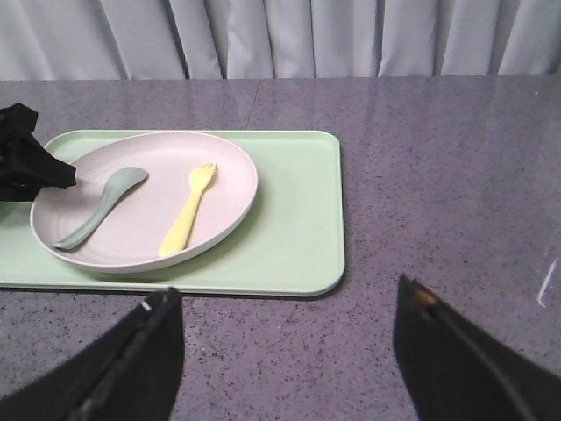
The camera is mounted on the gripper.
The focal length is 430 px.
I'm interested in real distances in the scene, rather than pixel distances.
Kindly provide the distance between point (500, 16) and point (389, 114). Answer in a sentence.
The distance separating point (500, 16) and point (389, 114) is roughly 232 mm.

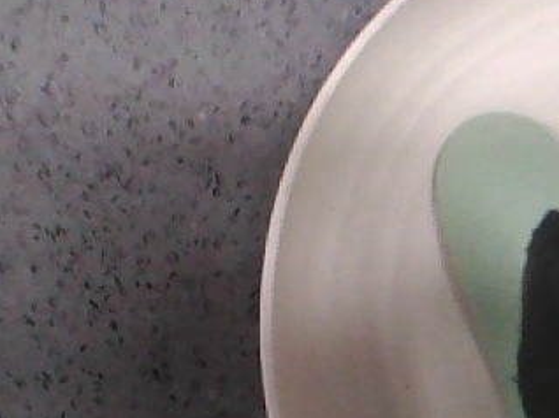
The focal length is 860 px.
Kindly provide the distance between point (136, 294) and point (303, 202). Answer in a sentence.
The distance separating point (136, 294) and point (303, 202) is roughly 53 mm.

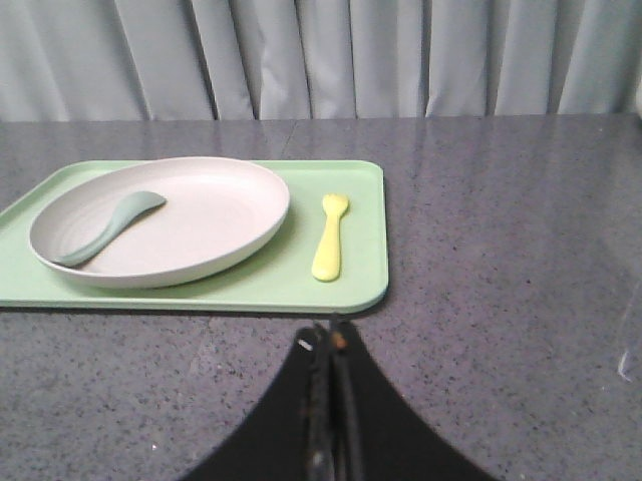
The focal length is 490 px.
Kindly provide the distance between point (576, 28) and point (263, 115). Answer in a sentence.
The distance separating point (576, 28) and point (263, 115) is roughly 452 mm.

